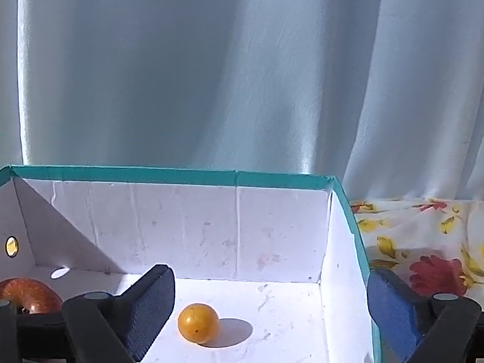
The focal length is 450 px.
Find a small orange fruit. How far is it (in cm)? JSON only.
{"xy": [197, 322], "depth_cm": 31.1}
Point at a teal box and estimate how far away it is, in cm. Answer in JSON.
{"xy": [268, 248], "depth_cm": 37.7}
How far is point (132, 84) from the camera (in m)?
0.41
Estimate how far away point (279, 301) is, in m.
0.37
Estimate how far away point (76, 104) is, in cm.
40.2
